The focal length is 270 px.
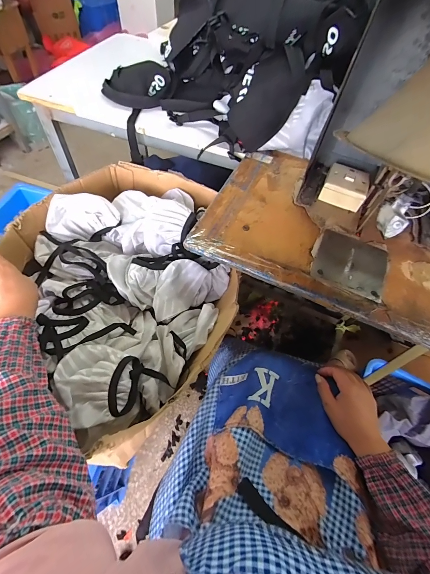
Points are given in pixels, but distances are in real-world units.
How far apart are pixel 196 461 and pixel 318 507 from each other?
192 millimetres

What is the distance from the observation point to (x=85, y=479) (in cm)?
30.1

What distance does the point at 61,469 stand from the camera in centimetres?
29.0

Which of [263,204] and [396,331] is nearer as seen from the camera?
[396,331]

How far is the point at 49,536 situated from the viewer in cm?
19.0

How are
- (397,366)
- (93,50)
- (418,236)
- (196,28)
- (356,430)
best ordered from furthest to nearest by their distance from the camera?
1. (93,50)
2. (397,366)
3. (196,28)
4. (418,236)
5. (356,430)

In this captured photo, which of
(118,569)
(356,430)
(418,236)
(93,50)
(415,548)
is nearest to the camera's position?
(118,569)

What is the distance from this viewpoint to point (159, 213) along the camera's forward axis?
0.557m

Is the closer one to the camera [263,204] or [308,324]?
[263,204]

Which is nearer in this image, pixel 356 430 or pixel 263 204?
pixel 356 430

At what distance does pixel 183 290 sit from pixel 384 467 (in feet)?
1.441

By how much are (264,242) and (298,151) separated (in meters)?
0.320

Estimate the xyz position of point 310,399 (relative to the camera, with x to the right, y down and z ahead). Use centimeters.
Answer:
(17.3, 20.4, 49.0)

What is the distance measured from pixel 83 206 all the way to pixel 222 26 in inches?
23.91

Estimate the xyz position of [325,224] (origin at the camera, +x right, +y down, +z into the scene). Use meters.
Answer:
(0.230, -0.129, 0.563)

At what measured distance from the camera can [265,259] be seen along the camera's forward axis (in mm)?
499

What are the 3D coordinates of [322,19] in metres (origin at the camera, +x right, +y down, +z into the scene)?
(0.227, -0.564, 0.571)

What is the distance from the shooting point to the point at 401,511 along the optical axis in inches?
14.45

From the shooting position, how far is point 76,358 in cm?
41.5

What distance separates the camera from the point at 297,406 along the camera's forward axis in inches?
19.15

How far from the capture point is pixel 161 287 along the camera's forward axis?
1.763ft

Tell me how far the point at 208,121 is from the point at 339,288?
60.5 cm

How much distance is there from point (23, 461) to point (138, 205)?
490mm
